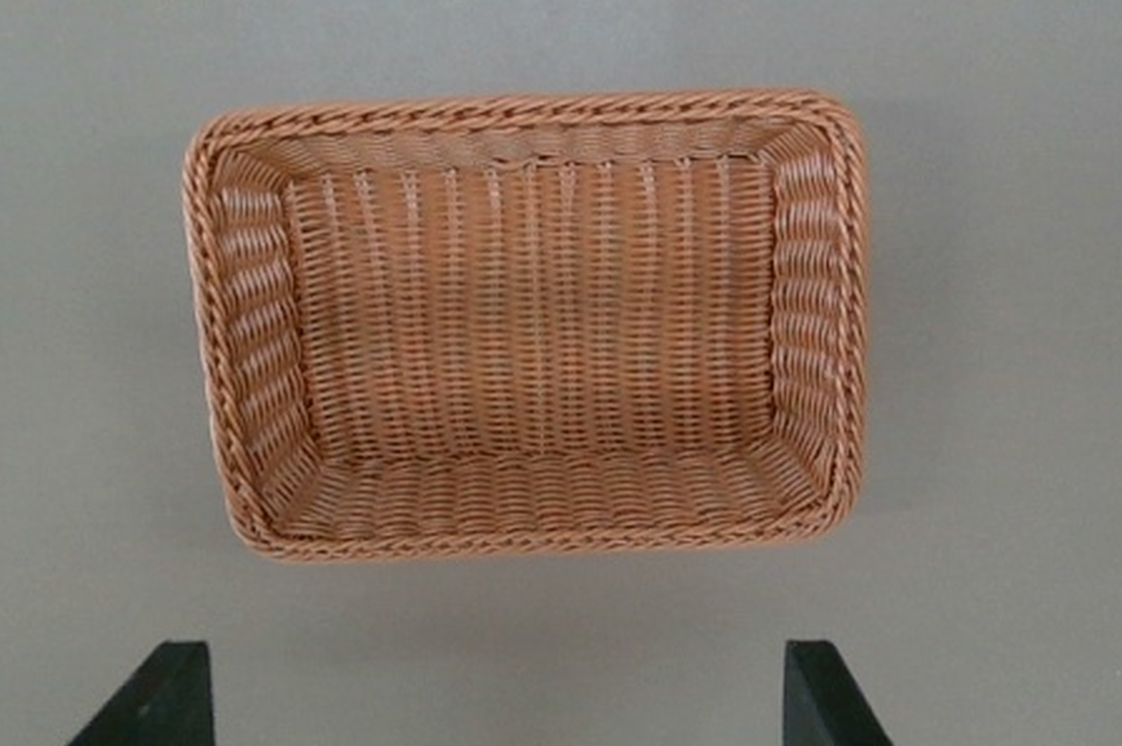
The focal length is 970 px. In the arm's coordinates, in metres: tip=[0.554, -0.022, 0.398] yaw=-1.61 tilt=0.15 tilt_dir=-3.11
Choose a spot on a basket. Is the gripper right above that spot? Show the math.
Basket: pixel (522, 324)
Where the gripper would land: (534, 239)
Error right in the image ≈ -0.008 m
Error up in the image ≈ -0.048 m
Image right, in the arm's axes = (cos(yaw), sin(yaw)) = (cos(-1.61), sin(-1.61)) = (-0.039, -0.999)
Image up, in the arm's axes = (-sin(yaw), cos(yaw)) = (0.999, -0.039)
Move = error right × image right + error up × image up = -0.008 × (-0.039, -0.999) + (-0.048) × (0.999, -0.039) = (-0.048, 0.010) m
New position = tip + move = (0.554, -0.022) + (-0.048, 0.010) = (0.506, -0.012) m
Length of the move = √((-0.048)² + 0.010²) = 0.049 m
Lined up (within 0.02 m)? 0.049 ≥ 0.02, so no
